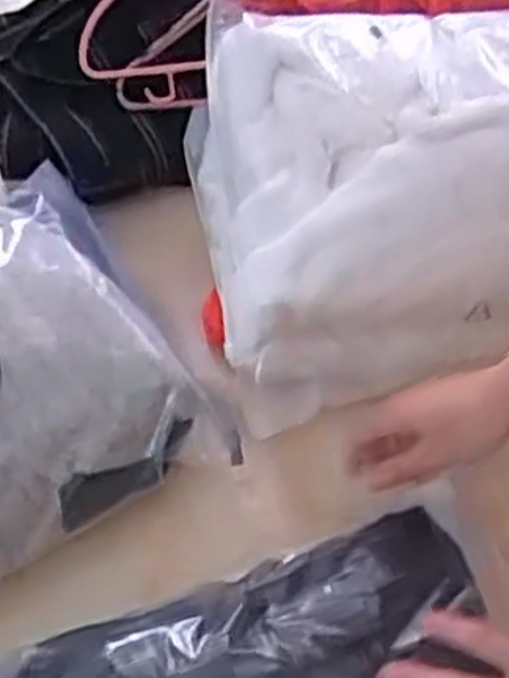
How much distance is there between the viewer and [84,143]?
2.599 feet

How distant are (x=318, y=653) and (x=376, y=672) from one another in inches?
1.55

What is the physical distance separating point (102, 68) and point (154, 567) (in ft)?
1.414

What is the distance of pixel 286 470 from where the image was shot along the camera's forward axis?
0.724 metres

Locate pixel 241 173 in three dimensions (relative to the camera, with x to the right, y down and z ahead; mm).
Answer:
(-10, -122, 703)

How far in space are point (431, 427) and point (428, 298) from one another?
0.338ft

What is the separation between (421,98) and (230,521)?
1.141ft

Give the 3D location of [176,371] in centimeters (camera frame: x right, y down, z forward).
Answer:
(-5.5, 2.3, 68.3)

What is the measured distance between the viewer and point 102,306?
2.278 feet

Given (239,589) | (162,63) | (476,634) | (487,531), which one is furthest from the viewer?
(162,63)

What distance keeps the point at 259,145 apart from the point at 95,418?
0.763 ft

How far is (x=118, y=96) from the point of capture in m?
0.808

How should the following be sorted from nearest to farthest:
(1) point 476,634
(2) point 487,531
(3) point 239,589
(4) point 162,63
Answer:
(1) point 476,634
(3) point 239,589
(2) point 487,531
(4) point 162,63

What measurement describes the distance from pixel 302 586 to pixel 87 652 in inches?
5.67

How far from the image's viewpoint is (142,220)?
84.6cm

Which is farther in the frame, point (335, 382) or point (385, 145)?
point (335, 382)

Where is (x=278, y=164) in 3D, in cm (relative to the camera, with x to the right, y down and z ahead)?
(1.8, -12.8, 69.3)

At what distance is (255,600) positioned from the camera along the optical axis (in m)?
0.616

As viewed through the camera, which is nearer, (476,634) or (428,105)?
(476,634)

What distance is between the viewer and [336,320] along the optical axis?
662 millimetres

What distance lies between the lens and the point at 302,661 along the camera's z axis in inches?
23.34

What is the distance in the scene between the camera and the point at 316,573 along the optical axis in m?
0.631

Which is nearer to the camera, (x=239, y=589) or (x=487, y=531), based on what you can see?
(x=239, y=589)
